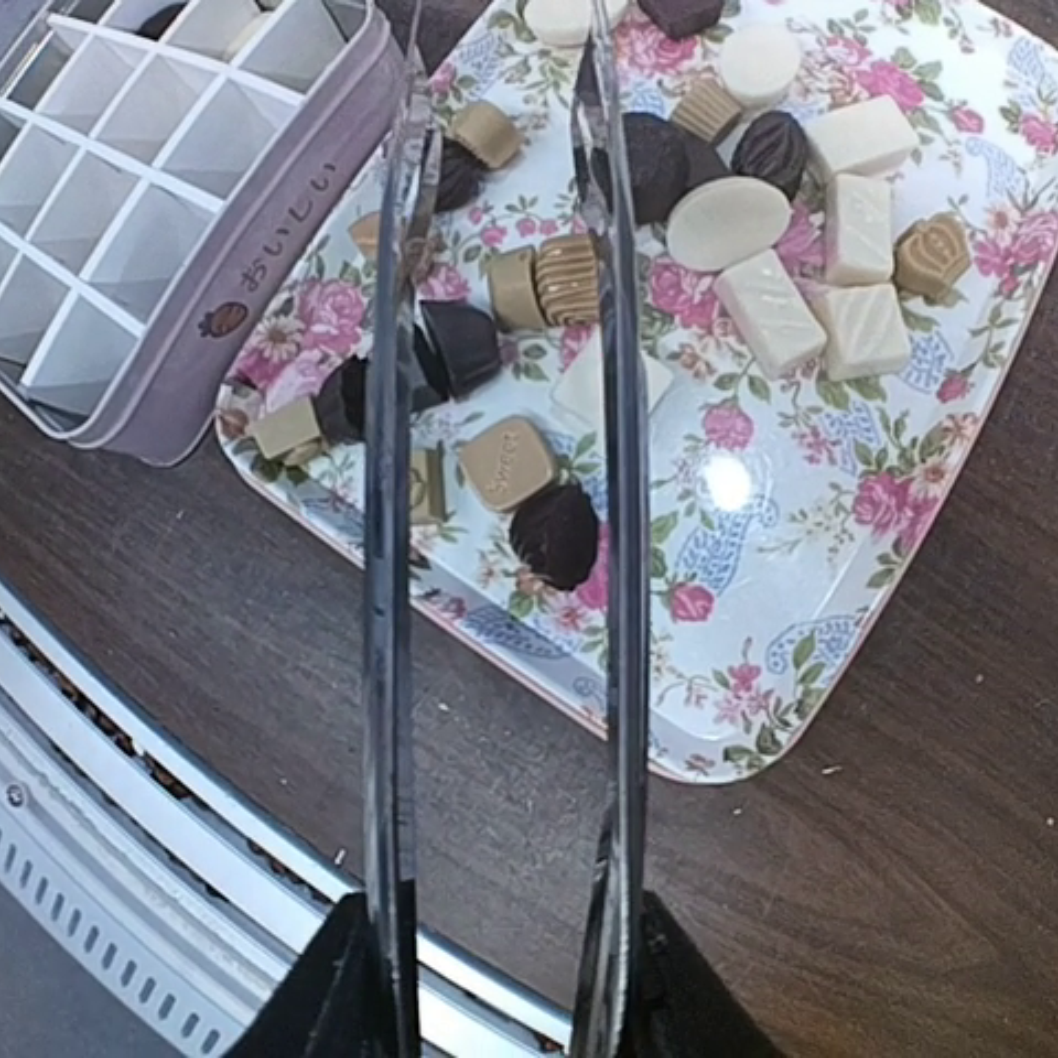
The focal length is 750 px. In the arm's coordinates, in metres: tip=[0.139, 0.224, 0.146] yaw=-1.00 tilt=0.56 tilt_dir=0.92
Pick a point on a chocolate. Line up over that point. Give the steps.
Chocolate: at (556, 523)
Going straight down, the gripper lands at: (591, 743)
Error right in the image ≈ -0.006 m
Error up in the image ≈ 0.067 m
Image right, in the arm's axes = (cos(yaw), sin(yaw)) = (cos(-1.00), sin(-1.00)) = (0.540, -0.841)
Image up, in the arm's axes = (-sin(yaw), cos(yaw)) = (0.841, 0.540)
Move = error right × image right + error up × image up = -0.006 × (0.540, -0.841) + 0.067 × (0.841, 0.540) = (0.053, 0.041) m
Goal = tip + move = (0.139, 0.224) + (0.053, 0.041) = (0.192, 0.265) m
Length of the move = √(0.053² + 0.041²) = 0.067 m
Lined up before the move (within 0.02 m)? 0.067 ≥ 0.02, so no
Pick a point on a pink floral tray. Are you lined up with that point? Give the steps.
Pink floral tray: at (801, 486)
Going straight down, the gripper lands at: (591, 743)
Error right in the image ≈ 0.066 m
Error up in the image ≈ 0.077 m
Image right, in the arm's axes = (cos(yaw), sin(yaw)) = (cos(-1.00), sin(-1.00)) = (0.540, -0.841)
Image up, in the arm's axes = (-sin(yaw), cos(yaw)) = (0.841, 0.540)
Move = error right × image right + error up × image up = 0.066 × (0.540, -0.841) + 0.077 × (0.841, 0.540) = (0.100, -0.014) m
Goal = tip + move = (0.139, 0.224) + (0.100, -0.014) = (0.239, 0.210) m
Length of the move = √(0.100² + (-0.014)²) = 0.101 m
Lined up (within 0.02 m)? 0.101 ≥ 0.02, so no
